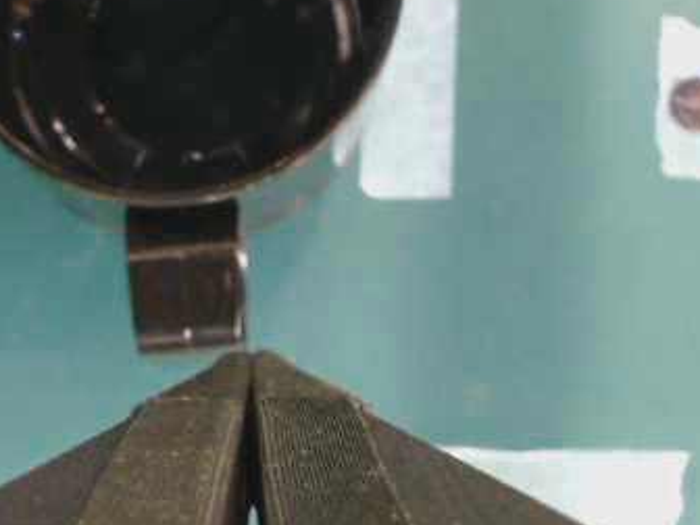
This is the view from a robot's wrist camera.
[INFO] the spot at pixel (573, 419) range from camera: 0.255 m.
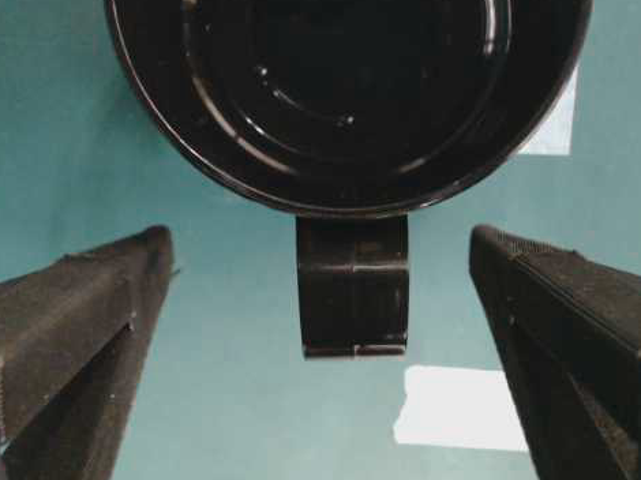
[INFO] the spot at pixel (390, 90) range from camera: 0.179 m.
